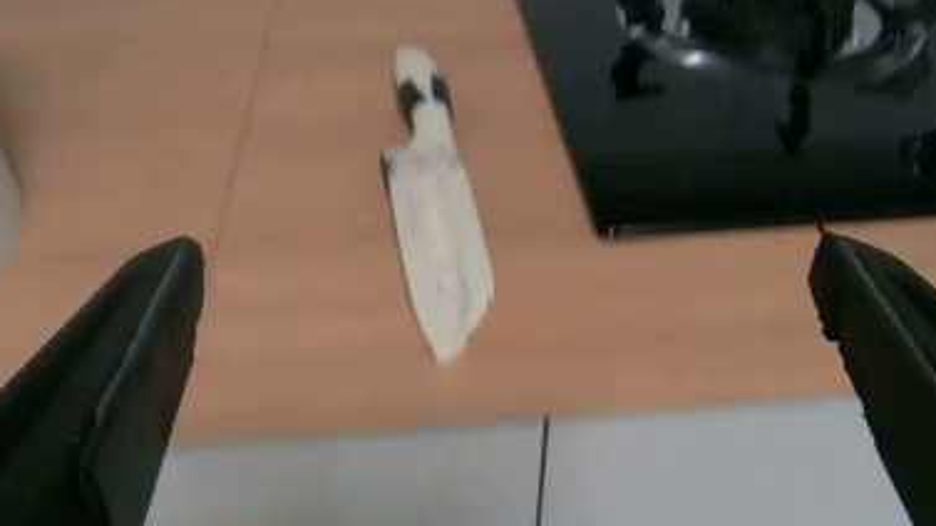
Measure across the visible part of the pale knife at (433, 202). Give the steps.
Physical span ≈ 4.4 cm
Edges: (391, 212), (471, 194)
Span in the image = sqrt((471 - 391)^2 + (212 - 194)^2) = 82 px
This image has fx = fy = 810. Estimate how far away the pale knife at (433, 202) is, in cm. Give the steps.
Distance = focal length * physical span / span in the image = 810 * 4.4 / 82 = 43.5 cm
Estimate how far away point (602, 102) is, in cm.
51.6
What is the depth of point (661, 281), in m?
0.410
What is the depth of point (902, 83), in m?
0.531
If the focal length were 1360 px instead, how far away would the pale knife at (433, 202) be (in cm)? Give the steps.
Distance = focal length * physical span / span in the image = 1360 * 4.4 / 82 = 73.0 cm
